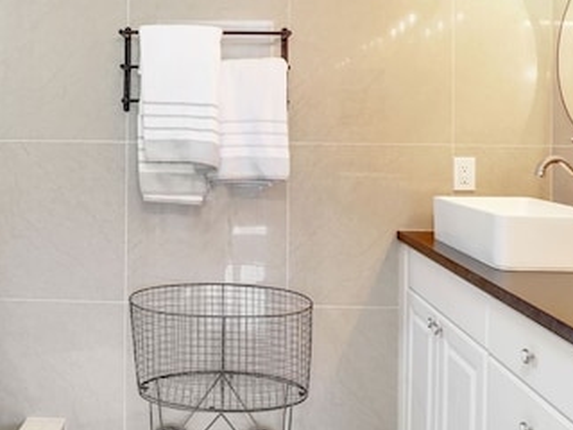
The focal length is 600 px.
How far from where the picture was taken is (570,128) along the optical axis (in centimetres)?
204

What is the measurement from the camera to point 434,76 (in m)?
2.11

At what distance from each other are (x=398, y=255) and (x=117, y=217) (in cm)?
99

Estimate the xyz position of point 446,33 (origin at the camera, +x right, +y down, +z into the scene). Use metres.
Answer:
(0.55, -0.64, 2.10)

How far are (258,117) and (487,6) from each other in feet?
2.98

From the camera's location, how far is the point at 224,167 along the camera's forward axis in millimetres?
1952

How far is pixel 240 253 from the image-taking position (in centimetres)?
214

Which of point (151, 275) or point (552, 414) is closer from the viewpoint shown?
point (552, 414)

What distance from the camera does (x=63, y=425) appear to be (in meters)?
2.14

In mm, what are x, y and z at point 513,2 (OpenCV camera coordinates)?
(786, -749, 2118)

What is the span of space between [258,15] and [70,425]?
1.59 metres

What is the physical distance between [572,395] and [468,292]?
18.6 inches

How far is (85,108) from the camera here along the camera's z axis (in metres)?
2.04

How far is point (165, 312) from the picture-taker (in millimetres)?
2110

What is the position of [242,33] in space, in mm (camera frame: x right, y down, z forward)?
(-151, -621, 1983)

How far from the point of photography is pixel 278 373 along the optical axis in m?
2.19

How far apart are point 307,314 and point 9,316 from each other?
1.05 metres

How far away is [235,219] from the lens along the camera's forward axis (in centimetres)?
212

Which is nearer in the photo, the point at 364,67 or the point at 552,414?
the point at 552,414

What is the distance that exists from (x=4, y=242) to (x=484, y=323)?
1586 millimetres
